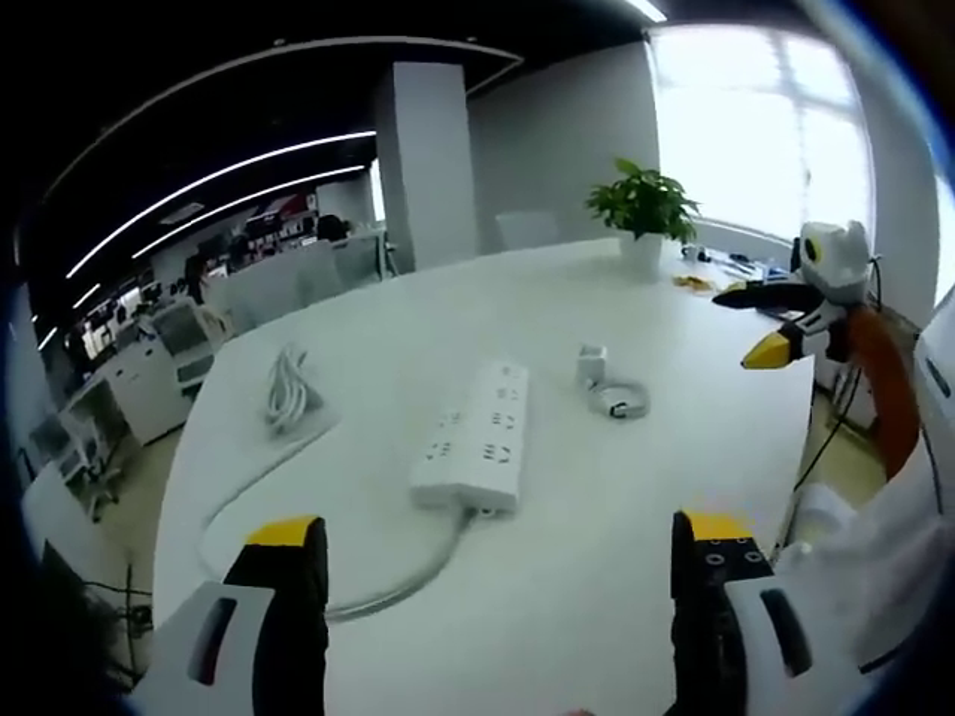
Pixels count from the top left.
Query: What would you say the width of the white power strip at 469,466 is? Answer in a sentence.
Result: For the white power strip at 469,466, the width is 8.4 centimeters.
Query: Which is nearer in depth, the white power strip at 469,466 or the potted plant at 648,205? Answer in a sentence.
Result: Between the white power strip at 469,466 and the potted plant at 648,205, the one that comes first in depth is the white power strip.
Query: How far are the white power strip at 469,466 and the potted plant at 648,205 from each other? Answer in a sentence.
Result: Between the white power strip at 469,466 and the potted plant at 648,205, the distance is 90.7 centimeters.
